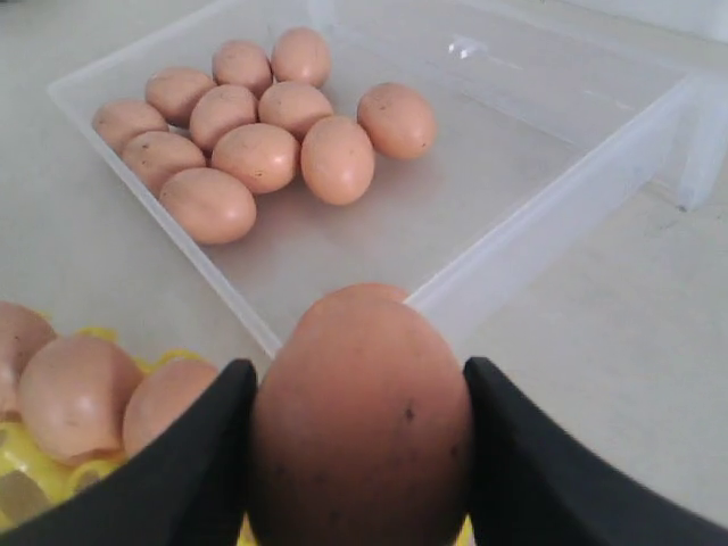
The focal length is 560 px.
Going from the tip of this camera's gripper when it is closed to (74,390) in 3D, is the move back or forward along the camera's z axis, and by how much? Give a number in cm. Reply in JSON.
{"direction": "forward", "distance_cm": 8.1}

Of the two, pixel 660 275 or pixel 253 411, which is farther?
pixel 660 275

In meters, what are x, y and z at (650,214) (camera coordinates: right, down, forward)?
(0.156, -0.019, 0.306)

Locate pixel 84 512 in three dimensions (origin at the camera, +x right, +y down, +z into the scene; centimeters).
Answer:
(-3.3, 3.1, 6.7)

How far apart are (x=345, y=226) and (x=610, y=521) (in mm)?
276

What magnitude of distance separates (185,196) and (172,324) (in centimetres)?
7.0

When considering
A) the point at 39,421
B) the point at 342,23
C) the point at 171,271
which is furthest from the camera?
the point at 342,23

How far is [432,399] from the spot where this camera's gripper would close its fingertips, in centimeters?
2.9

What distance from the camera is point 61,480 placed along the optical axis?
8.20 inches

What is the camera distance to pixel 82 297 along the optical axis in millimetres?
329

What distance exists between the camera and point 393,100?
33.2 cm

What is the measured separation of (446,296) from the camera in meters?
0.22

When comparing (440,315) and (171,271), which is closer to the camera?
(440,315)

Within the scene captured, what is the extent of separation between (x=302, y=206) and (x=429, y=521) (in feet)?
0.90

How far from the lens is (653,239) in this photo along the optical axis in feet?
0.96

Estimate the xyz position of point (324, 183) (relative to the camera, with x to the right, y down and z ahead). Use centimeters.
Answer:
(-2.1, -3.6, 30.9)

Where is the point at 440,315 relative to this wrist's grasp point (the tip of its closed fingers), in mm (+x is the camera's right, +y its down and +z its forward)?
(32, -5, 104)

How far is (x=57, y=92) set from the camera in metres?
0.38

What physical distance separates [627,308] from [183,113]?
11.81 inches

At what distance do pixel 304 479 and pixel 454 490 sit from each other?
2.5 cm

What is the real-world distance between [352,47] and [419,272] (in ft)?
0.85

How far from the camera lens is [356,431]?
89 mm

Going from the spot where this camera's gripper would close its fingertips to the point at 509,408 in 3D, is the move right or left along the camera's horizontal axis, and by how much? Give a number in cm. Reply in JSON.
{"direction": "right", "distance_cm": 2.5}

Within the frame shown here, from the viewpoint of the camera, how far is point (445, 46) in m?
0.41

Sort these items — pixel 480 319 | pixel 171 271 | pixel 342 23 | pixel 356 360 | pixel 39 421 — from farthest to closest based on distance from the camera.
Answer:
pixel 342 23
pixel 171 271
pixel 480 319
pixel 39 421
pixel 356 360

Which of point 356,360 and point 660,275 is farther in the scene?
point 660,275

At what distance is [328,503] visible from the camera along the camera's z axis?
3.41 inches
